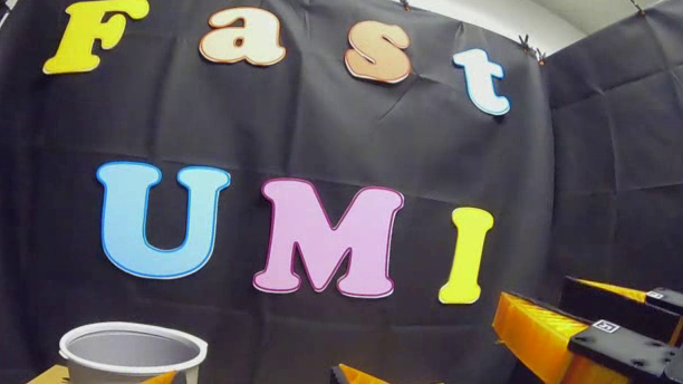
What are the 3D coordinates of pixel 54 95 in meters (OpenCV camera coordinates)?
(-0.706, -0.313, 0.666)

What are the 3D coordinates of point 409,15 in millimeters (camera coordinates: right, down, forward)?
(258, -657, 1040)

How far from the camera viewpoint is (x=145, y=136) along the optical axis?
730 mm

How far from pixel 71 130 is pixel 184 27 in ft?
1.417

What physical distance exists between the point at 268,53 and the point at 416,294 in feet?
2.588

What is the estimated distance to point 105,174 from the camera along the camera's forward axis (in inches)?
26.79

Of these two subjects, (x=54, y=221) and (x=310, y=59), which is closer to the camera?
(x=54, y=221)

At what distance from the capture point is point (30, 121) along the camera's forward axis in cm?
63.7

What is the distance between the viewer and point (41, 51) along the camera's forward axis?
663mm

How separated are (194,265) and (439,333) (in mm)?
640

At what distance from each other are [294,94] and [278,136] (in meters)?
0.131

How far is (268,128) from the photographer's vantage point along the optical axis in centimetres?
81.5

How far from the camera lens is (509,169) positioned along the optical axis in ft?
3.310

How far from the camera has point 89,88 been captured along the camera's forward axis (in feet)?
2.301

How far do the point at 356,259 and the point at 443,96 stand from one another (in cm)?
57.9

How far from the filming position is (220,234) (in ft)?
2.452

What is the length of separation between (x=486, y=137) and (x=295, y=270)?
70.2 centimetres

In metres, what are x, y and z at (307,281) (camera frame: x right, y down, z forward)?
(-0.072, 0.229, 0.779)

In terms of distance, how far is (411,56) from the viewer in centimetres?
99.6
